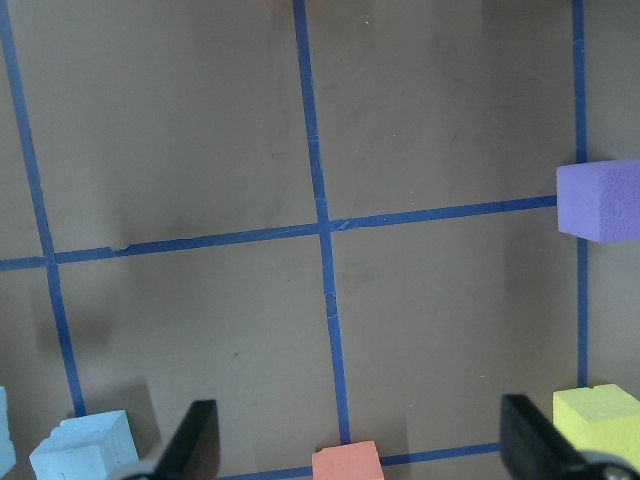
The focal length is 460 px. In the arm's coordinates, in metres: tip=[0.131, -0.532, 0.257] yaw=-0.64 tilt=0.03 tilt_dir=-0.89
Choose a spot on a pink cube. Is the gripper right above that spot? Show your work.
Pink cube: at (356, 460)
Where the gripper would land: (329, 275)
Error right in the picture ≈ 0.022 m
Error up in the picture ≈ -0.170 m
Picture right, in the arm's axes = (cos(yaw), sin(yaw)) = (cos(-0.64), sin(-0.64)) = (0.802, -0.597)
Picture up, in the arm's axes = (-sin(yaw), cos(yaw)) = (0.597, 0.802)
Move = error right × picture right + error up × picture up = 0.022 × (0.802, -0.597) + (-0.170) × (0.597, 0.802) = (-0.084, -0.149) m
New position = tip + move = (0.131, -0.532) + (-0.084, -0.149) = (0.047, -0.681) m
Distance to move = √((-0.084)² + (-0.149)²) = 0.171 m
Lined up (within 0.02 m)? 0.171 ≥ 0.02, so no
